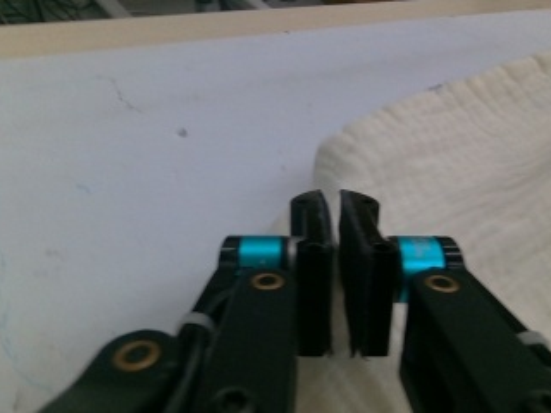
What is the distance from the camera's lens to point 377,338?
0.078 meters

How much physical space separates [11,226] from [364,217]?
146 mm

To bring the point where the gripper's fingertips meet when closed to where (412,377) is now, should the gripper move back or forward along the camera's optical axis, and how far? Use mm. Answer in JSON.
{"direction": "back", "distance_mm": 44}

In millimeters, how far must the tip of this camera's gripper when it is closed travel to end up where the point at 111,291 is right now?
89

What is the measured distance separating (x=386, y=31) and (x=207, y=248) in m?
0.294

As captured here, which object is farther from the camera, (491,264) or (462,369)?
(491,264)

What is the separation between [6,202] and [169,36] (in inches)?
6.71

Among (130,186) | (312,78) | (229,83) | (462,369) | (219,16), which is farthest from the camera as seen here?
(219,16)

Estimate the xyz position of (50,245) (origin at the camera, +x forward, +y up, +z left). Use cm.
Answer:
(15.4, -1.6, 9.0)

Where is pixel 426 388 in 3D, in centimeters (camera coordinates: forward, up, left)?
(6.4, -3.2, -2.6)

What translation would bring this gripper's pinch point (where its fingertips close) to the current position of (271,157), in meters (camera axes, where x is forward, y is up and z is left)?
(0.095, 0.033, 0.018)

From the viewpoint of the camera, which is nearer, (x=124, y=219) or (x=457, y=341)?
(x=457, y=341)

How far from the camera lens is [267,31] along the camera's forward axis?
12.04 inches

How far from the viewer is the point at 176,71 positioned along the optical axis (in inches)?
9.75

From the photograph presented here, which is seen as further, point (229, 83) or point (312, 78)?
point (312, 78)

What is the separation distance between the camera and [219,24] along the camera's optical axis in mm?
301

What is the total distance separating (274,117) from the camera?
9.08 inches

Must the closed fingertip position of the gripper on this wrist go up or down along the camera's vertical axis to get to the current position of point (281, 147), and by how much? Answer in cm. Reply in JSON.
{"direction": "up", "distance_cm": 4.0}

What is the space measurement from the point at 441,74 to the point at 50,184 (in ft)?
0.968

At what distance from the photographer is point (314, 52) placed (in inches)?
11.61

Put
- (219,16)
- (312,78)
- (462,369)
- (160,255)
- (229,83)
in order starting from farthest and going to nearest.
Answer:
1. (219,16)
2. (312,78)
3. (229,83)
4. (160,255)
5. (462,369)

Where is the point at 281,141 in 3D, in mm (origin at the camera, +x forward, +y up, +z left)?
(217, 38, -4)

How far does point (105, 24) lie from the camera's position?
0.274m

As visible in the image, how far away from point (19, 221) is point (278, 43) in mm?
220

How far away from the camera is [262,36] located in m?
0.298

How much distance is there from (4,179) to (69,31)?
142 millimetres

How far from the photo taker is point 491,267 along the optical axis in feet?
0.553
